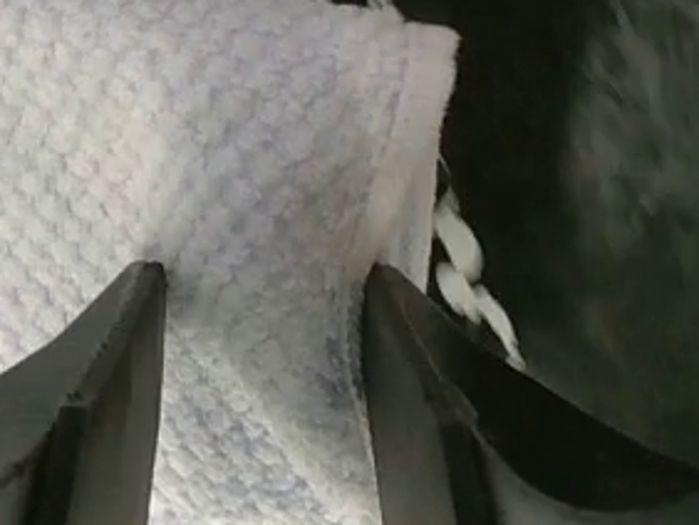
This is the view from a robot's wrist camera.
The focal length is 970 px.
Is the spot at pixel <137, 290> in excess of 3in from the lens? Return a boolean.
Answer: True
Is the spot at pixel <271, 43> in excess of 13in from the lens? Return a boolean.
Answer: False
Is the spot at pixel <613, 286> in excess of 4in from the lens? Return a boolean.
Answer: True
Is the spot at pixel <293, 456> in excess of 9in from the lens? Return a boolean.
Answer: False
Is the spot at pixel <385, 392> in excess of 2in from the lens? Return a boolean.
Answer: True
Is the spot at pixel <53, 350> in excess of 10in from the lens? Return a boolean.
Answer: False
